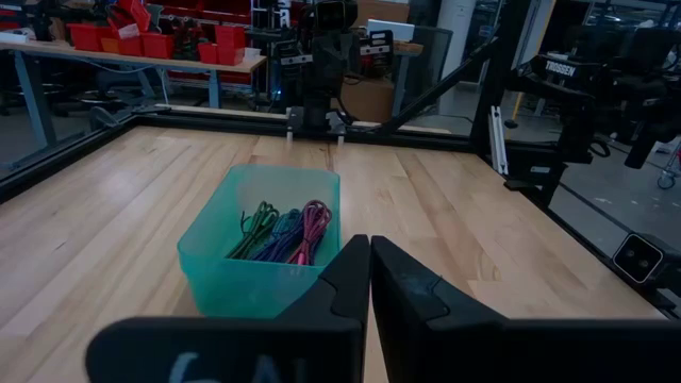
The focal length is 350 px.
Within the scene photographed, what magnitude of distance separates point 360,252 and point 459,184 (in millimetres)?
553

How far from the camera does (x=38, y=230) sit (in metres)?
0.363

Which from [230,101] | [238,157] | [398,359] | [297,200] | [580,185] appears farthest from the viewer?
[230,101]

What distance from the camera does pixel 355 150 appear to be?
0.708 m

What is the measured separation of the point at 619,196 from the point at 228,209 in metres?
3.731

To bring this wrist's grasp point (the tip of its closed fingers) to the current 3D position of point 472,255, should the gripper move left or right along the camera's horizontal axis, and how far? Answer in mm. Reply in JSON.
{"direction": "right", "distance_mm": 147}

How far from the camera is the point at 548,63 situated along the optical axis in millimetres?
719

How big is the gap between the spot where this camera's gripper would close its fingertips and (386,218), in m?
0.365

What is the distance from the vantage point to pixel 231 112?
82.1cm

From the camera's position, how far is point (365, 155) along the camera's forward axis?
2.259ft

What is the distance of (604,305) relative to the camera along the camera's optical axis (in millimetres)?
356

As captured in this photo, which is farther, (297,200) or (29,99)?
(29,99)

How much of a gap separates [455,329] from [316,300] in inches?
1.00

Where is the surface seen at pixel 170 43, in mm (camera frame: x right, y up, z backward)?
(-1017, 894, -2018)

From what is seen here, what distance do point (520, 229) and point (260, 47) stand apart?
2.927 meters

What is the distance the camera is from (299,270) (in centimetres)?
25.7

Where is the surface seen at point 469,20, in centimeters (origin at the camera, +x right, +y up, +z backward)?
(146.8, 200.9, -395.4)

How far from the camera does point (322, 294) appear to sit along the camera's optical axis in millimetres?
68

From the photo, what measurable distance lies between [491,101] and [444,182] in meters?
0.247

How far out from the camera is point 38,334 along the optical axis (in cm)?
25.4

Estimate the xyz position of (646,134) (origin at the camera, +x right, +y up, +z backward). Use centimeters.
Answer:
(56.2, 11.1, -63.0)

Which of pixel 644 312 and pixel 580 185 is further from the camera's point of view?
pixel 580 185

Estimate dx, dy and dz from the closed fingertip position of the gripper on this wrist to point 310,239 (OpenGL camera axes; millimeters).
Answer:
(-43, -27, -241)

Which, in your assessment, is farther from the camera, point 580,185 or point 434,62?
point 580,185

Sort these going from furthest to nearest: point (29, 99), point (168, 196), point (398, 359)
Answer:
1. point (29, 99)
2. point (168, 196)
3. point (398, 359)

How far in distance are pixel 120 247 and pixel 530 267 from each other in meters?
0.455

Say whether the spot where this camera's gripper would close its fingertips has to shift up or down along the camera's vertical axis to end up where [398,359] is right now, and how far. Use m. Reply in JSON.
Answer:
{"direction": "down", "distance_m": 0.018}
